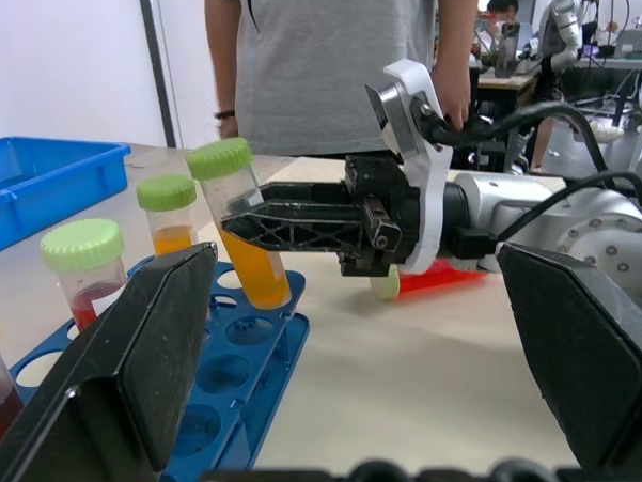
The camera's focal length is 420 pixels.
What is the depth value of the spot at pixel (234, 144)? 23.2 cm
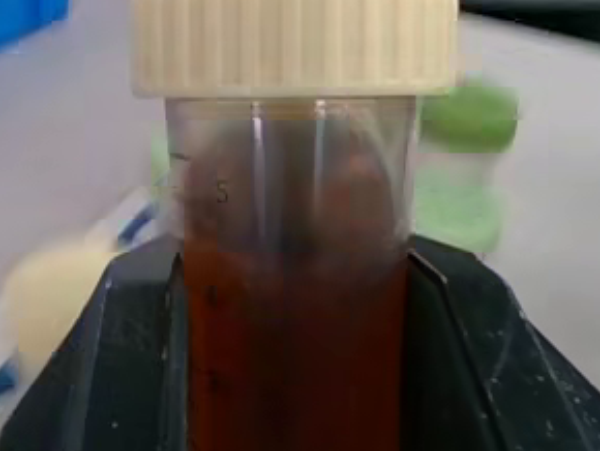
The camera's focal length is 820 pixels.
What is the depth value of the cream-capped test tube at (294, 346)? 8.2 cm
